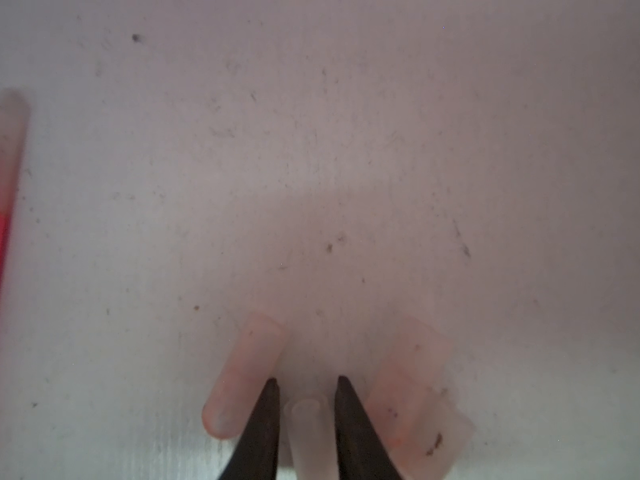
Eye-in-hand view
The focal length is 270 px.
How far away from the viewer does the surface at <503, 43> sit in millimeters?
103 mm
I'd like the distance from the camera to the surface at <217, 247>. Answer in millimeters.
97 mm
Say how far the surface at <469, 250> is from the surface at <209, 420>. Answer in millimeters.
111 mm
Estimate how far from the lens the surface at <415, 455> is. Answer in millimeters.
99 mm
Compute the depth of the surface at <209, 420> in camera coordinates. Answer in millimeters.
96 mm
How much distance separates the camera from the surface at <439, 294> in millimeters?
100 mm
